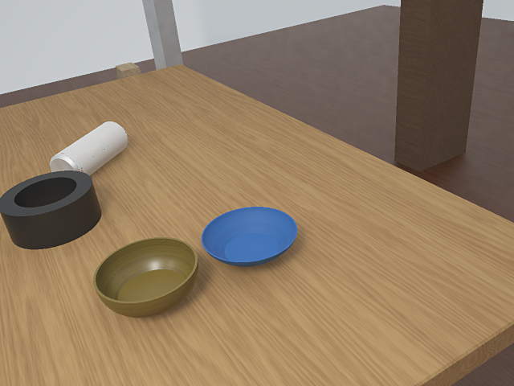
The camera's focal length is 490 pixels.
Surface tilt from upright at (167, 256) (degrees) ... 31°
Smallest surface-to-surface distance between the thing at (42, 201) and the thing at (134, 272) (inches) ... 4.5 inches
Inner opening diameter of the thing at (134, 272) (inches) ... 3.8 inches
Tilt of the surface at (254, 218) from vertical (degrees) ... 44°
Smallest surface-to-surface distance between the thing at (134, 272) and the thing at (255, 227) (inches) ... 0.5 inches
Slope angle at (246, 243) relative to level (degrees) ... 0°
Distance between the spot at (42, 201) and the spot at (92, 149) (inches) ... 4.7 inches
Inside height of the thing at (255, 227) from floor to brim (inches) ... 0.9 inches
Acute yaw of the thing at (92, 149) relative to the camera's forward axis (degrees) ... 23°
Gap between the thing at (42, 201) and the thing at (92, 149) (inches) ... 1.3 inches
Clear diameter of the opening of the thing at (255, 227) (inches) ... 4.0 inches
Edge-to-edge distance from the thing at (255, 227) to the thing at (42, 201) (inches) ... 6.6 inches
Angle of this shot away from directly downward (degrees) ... 60°
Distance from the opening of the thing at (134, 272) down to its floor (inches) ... 1.2 inches
